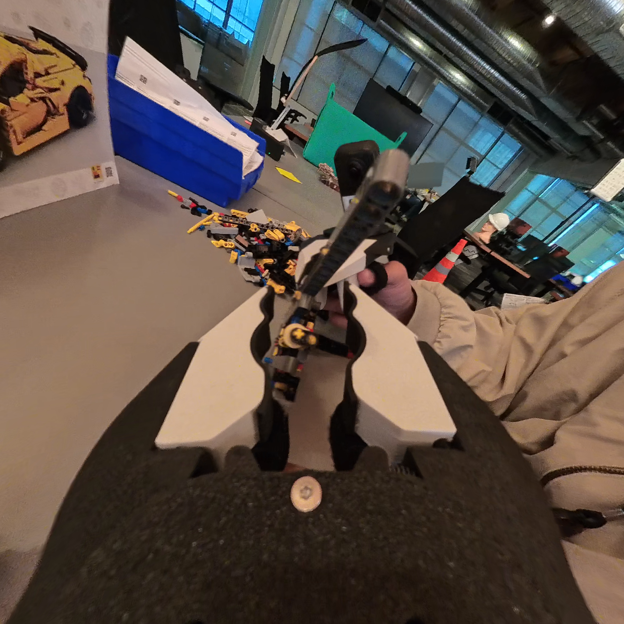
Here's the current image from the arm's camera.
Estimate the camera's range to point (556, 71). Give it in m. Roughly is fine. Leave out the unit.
3.7
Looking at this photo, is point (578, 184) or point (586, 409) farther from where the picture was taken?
point (578, 184)
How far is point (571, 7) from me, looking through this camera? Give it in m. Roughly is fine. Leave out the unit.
2.4
